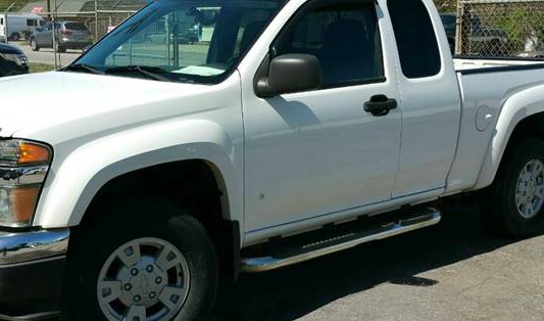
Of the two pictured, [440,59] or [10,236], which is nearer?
[10,236]

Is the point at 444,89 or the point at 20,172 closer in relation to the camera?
the point at 20,172

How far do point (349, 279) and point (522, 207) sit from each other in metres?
1.95

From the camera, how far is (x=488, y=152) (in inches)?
237

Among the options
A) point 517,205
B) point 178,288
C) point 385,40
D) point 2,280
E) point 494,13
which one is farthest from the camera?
point 494,13

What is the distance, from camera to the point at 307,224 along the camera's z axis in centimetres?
485

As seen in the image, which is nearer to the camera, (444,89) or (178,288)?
(178,288)

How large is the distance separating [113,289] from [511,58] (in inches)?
207

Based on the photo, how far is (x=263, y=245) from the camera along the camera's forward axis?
187 inches

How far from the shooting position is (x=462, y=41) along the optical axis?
12.8 meters

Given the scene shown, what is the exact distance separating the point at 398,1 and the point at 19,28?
179 feet

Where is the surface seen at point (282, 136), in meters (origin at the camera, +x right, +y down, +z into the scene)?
(0.06, -0.14, 4.49)

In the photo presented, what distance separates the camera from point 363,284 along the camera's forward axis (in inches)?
214

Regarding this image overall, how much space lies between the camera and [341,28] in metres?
5.10

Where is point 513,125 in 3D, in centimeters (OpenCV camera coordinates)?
(188, -27, 618)

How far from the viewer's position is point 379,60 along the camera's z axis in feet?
17.2

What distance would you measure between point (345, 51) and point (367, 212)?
1.07 metres

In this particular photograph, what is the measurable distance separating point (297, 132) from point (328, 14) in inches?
36.6

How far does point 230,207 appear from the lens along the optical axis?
4.32 meters

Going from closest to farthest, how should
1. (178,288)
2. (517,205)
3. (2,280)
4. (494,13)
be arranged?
(2,280), (178,288), (517,205), (494,13)

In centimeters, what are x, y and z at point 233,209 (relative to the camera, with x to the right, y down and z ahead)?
(-22, 27, 434)

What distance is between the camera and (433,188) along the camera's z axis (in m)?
5.69

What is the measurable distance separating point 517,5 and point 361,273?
32.6 ft
